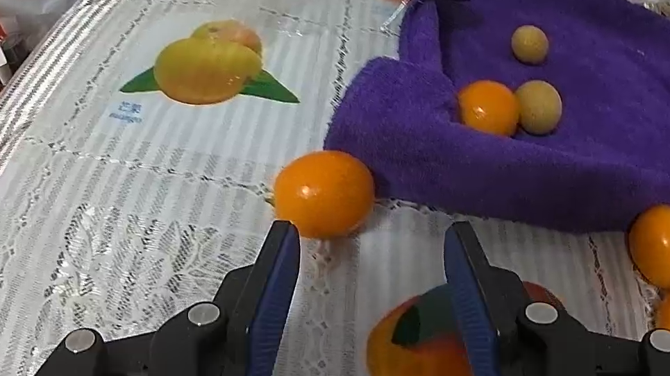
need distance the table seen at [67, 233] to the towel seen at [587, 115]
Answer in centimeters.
The real-world distance between the table and the towel is approximately 27.2 cm.
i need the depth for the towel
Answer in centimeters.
Judging by eye, the towel is 23.5 cm from the camera.
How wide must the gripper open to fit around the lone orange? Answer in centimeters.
The lone orange is roughly 3.7 cm across.
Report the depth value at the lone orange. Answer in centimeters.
The distance from the camera to the lone orange is 14.2 cm.
